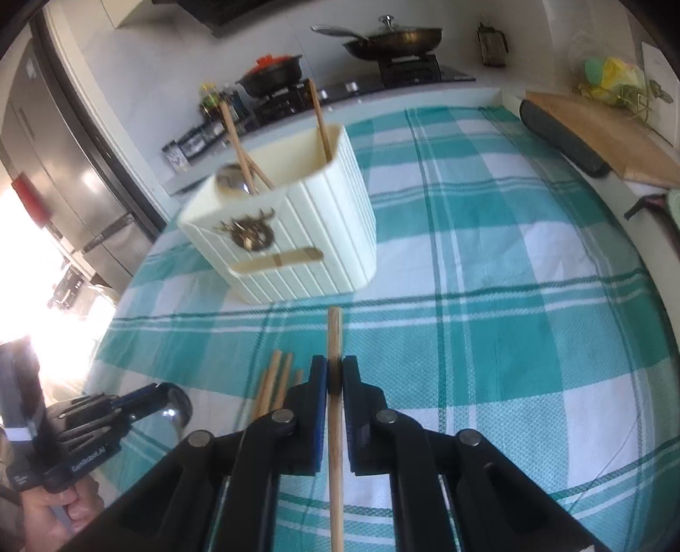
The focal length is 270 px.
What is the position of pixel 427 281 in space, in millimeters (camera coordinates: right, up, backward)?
(80, -4, -240)

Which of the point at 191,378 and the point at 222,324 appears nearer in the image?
the point at 191,378

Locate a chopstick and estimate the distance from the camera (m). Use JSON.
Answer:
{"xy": [334, 338], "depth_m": 0.130}

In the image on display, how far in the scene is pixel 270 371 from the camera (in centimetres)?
22.6

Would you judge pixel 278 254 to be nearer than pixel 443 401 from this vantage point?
No

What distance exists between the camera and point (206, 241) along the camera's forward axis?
21.9 cm

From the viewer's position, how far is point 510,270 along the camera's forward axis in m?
0.21

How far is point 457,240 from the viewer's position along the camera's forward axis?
257 mm

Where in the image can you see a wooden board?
[601,133]

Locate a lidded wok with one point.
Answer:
[391,39]

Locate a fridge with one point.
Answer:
[51,163]

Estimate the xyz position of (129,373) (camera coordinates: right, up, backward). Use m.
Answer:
(-0.313, -0.141, -0.291)

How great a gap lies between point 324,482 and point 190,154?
3.287 feet

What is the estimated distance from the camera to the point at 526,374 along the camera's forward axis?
0.15m

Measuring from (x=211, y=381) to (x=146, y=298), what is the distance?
279 millimetres

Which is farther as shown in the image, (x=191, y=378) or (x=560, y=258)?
(x=191, y=378)

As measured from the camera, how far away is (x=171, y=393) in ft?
0.60

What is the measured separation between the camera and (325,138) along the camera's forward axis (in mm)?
254

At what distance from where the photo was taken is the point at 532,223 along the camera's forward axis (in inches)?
9.31

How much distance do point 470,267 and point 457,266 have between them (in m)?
0.01

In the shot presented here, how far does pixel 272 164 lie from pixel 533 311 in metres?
0.30
